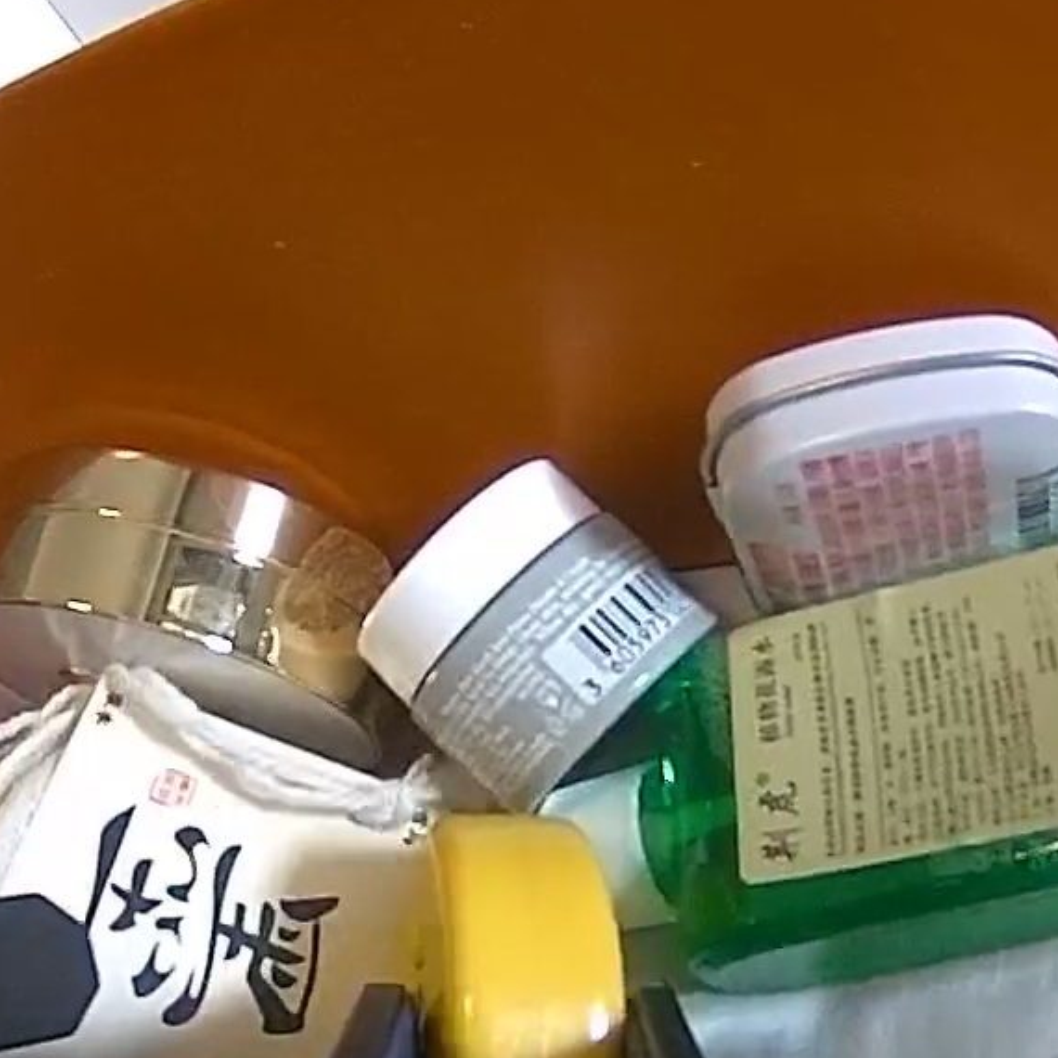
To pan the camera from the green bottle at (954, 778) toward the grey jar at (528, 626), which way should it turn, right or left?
left
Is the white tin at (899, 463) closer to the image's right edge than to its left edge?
yes
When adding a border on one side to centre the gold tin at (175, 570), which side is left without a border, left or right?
right
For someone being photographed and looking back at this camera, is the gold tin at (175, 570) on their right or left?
right
